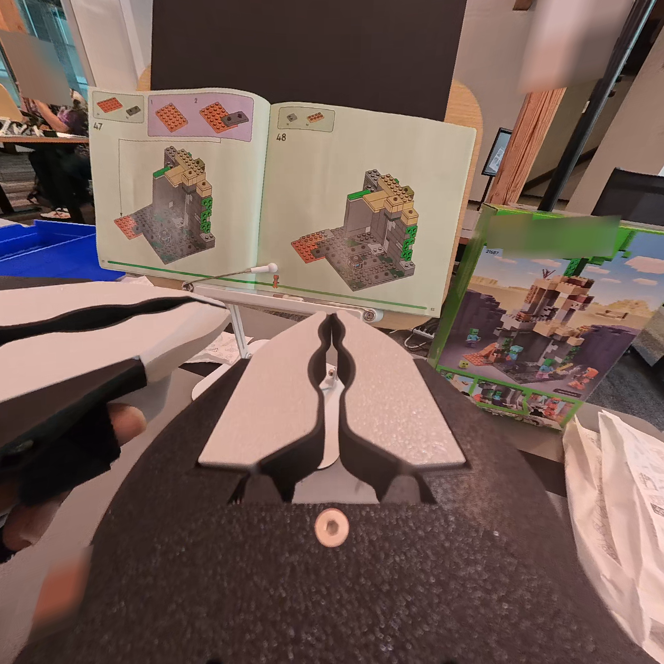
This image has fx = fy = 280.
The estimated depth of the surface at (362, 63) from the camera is 10 in.
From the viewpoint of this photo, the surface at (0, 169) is 153 in away.
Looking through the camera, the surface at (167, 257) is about 11 in away.
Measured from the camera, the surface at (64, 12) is 144 in away.
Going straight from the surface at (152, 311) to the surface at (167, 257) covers 8 in.
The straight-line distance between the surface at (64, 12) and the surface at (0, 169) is 88 in.
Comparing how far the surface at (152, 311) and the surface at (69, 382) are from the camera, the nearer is the surface at (69, 382).
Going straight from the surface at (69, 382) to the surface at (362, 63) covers 13 in.
